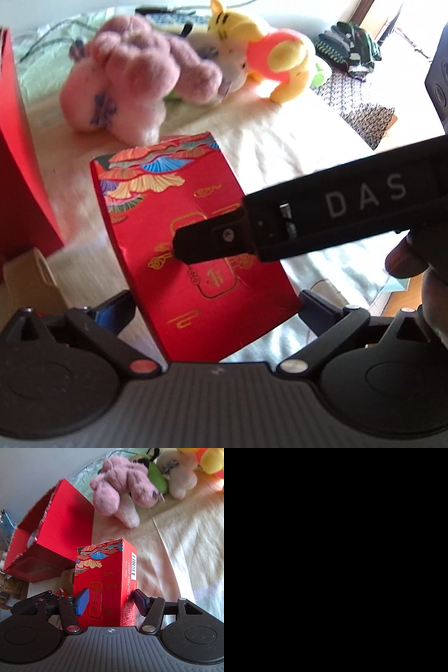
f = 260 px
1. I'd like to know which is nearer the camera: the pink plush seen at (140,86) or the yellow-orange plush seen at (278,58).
the pink plush
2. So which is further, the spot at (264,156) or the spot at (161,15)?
the spot at (161,15)
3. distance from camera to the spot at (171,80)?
153 millimetres
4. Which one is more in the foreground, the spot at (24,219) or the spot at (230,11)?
the spot at (24,219)
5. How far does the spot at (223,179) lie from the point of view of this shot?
142 millimetres
